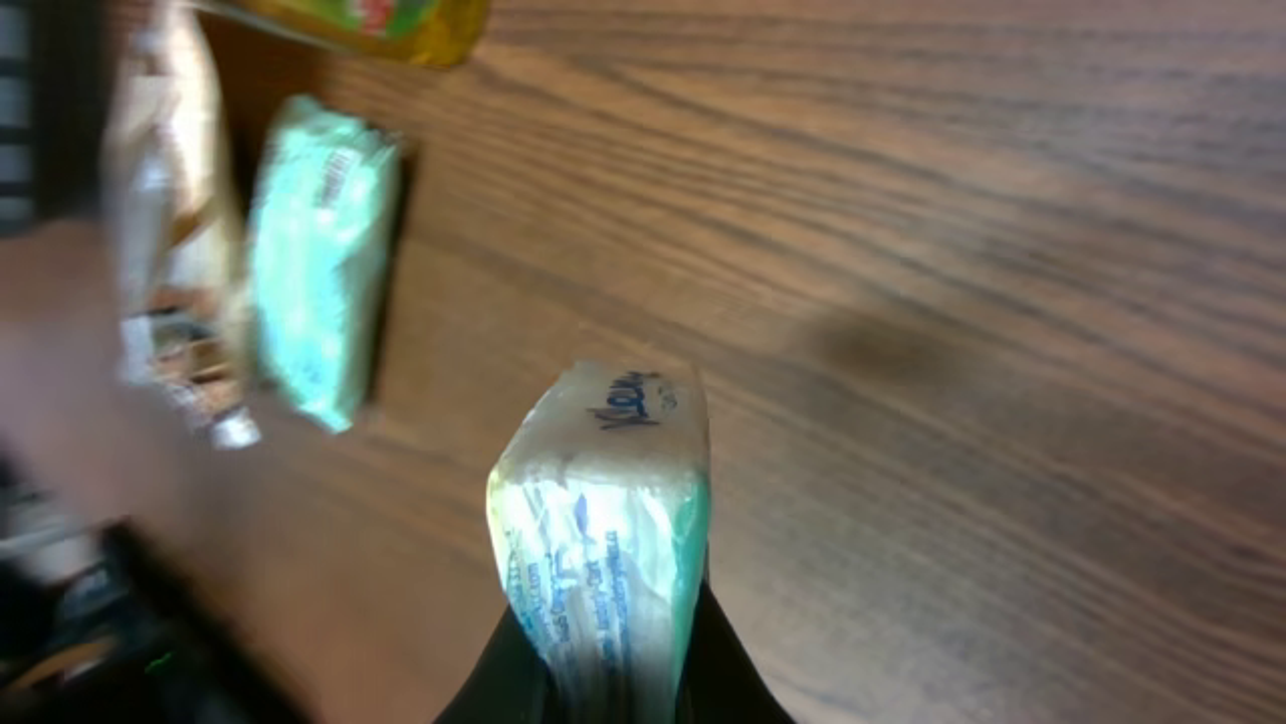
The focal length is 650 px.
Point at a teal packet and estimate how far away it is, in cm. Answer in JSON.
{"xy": [328, 171], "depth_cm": 25.7}
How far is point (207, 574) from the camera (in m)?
0.414
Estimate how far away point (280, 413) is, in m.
0.345
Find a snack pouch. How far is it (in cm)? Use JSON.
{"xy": [599, 473], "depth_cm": 6.6}
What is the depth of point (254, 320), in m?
0.296
